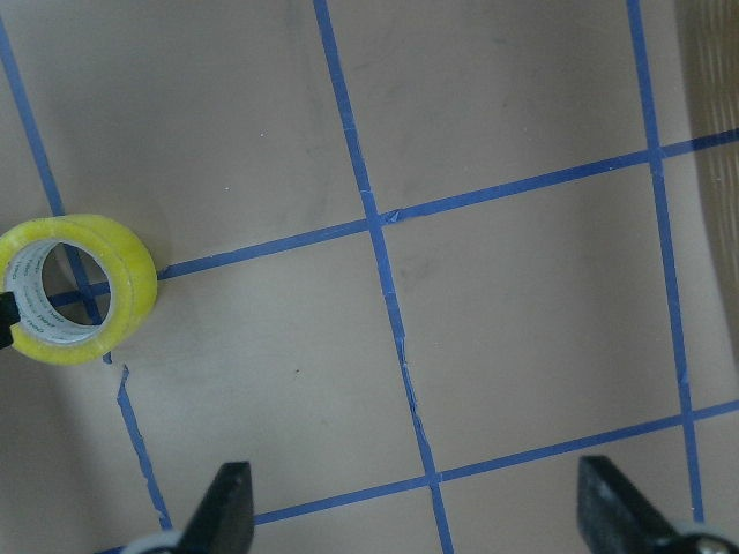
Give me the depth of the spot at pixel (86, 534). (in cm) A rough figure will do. approximately 49 centimeters
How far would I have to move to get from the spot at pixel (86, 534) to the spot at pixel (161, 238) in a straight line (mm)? approximately 287 millimeters
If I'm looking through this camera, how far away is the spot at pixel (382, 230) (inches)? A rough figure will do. approximately 17 inches
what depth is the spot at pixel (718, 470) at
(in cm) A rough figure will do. approximately 50 centimeters
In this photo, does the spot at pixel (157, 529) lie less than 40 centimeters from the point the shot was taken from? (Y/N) N
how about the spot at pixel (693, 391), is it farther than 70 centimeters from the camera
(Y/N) N
